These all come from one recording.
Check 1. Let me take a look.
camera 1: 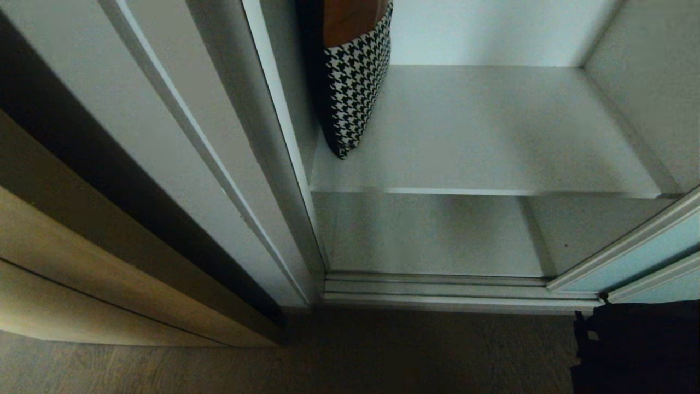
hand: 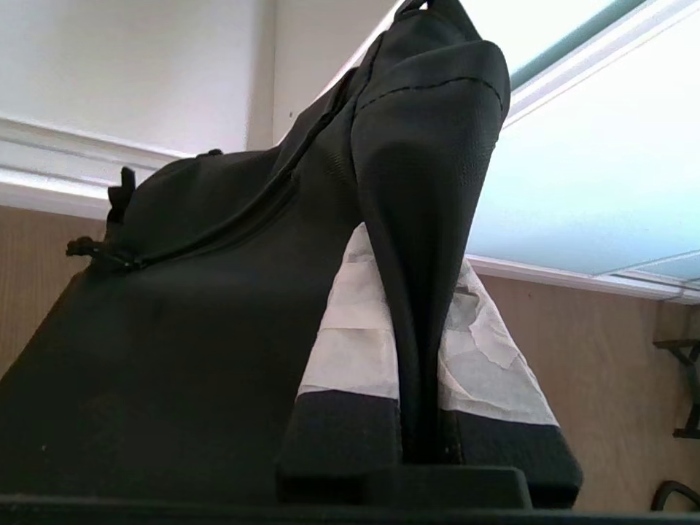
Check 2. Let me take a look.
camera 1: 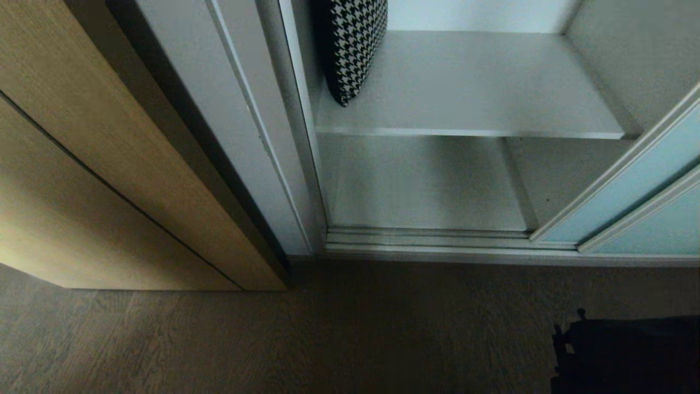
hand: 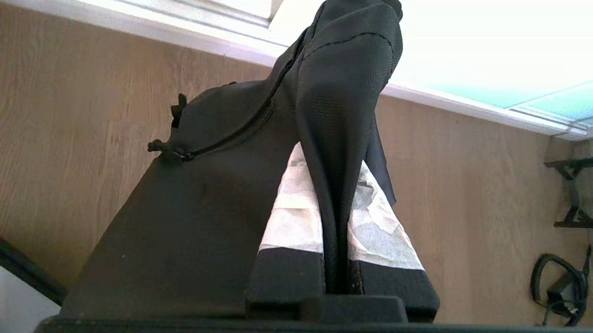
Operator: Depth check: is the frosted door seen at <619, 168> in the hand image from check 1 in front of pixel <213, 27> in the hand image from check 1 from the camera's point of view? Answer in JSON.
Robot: {"estimate": true}
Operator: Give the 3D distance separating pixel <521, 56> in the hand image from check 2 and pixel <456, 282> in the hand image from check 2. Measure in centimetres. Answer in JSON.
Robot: {"estimate_cm": 68.7}
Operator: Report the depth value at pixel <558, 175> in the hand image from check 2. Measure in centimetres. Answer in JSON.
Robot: {"estimate_cm": 120.8}
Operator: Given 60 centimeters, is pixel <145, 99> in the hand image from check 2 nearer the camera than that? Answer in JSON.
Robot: {"estimate": false}
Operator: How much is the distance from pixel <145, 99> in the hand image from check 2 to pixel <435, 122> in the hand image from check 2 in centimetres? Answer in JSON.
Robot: {"estimate_cm": 91.8}
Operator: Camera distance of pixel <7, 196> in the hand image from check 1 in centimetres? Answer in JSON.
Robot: {"estimate_cm": 65.4}
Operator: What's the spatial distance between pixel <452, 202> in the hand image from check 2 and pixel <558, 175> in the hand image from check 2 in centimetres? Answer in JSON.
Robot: {"estimate_cm": 56.9}
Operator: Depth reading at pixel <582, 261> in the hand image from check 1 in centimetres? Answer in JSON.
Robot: {"estimate_cm": 107.0}
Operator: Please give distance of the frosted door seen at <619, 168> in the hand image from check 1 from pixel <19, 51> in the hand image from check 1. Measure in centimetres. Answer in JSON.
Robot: {"estimate_cm": 88.5}
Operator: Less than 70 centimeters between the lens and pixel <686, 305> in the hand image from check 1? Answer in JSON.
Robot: {"estimate": false}
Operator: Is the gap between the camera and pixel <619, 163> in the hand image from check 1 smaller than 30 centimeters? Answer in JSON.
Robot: {"estimate": false}
